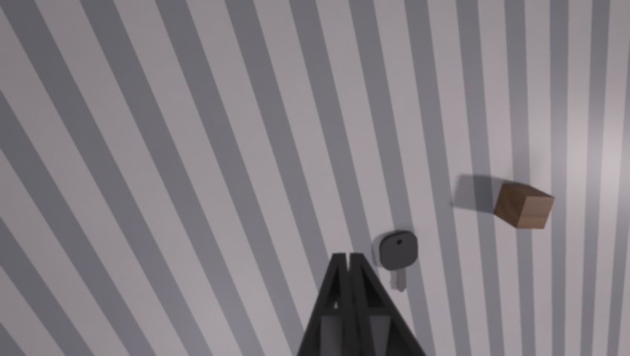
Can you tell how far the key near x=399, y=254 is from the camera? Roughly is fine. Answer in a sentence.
The distance from the camera to the key near x=399, y=254 comes out to 263 mm.
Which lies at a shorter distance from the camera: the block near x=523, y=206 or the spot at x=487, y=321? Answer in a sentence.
Checking the block near x=523, y=206 against the spot at x=487, y=321, the one with less depth is the block near x=523, y=206.
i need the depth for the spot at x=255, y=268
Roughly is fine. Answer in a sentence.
Along the camera's viewing axis, the spot at x=255, y=268 is 242 mm out.
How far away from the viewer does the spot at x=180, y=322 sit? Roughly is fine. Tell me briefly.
The spot at x=180, y=322 sits 241 mm from the camera.
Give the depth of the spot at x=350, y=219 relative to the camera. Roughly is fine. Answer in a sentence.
From the viewpoint of this photo, the spot at x=350, y=219 is 248 mm away.
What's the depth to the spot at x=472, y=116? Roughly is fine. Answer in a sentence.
The range from the camera to the spot at x=472, y=116 is 245 mm.
